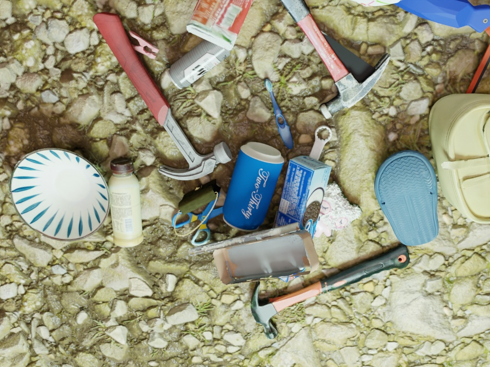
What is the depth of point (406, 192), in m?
0.812
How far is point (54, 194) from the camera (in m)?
0.816
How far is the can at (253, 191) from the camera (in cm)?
83.1
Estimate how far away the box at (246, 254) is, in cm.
82.4
